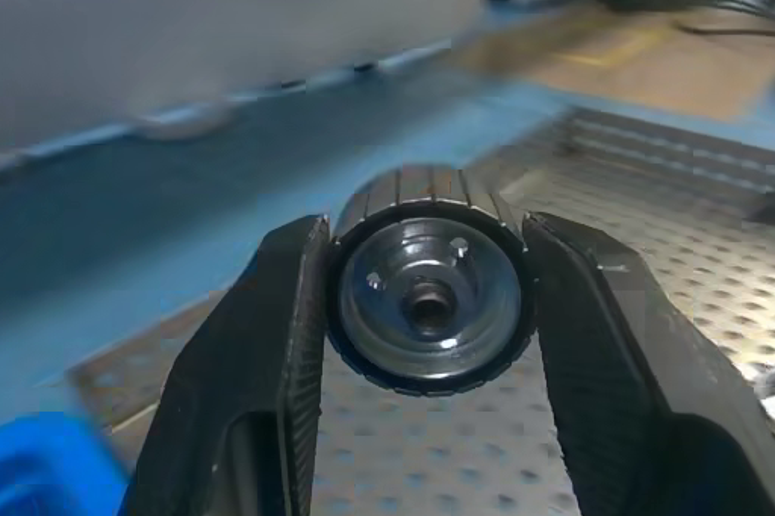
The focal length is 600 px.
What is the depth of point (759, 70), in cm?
58.8
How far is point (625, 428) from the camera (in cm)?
6.1
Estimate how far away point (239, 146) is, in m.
0.515
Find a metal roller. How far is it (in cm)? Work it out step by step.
Location: (430, 289)
Endpoints: (431, 165), (431, 394)
Span in the image = 394 - 165 = 229 px
Actual span ≈ 3.7 cm
Depth = focal length · actual span / span in the image = 600 · 3.7 / 229 = 9.7 cm
